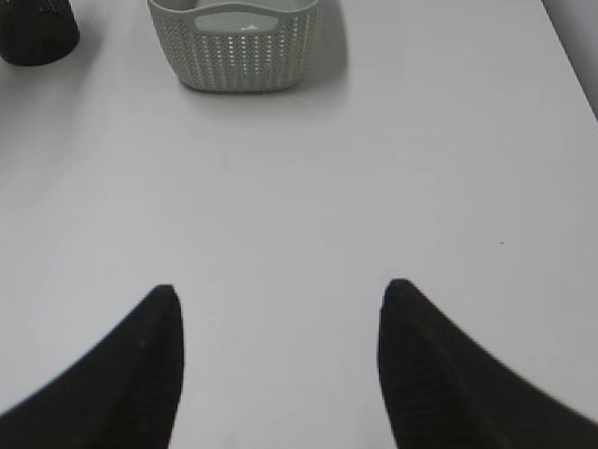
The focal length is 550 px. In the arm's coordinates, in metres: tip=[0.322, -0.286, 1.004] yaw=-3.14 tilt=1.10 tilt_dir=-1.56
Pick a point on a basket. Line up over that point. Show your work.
Basket: pixel (222, 51)
Spot straight below the gripper: below the picture
Gap right in the picture: about -0.046 m
Gap up in the picture: about 0.320 m
Picture right, in the arm's axes = (cos(yaw), sin(yaw)) = (cos(-3.14), sin(-3.14)) = (-1.000, -0.002)
Picture up, in the arm's axes = (-sin(yaw), cos(yaw)) = (0.002, -1.000)
Move = gap right * picture right + gap up * picture up = -0.046 * (-1.000, -0.002) + 0.320 * (0.002, -1.000) = (0.047, -0.320) m
New position = tip + move = (0.322, -0.286) + (0.047, -0.320) = (0.369, -0.606) m
Length of the move = sqrt(0.047^2 + (-0.320)^2) = 0.323 m
Lined up to begin with (within 0.02 m)? 0.323 >= 0.02, so no
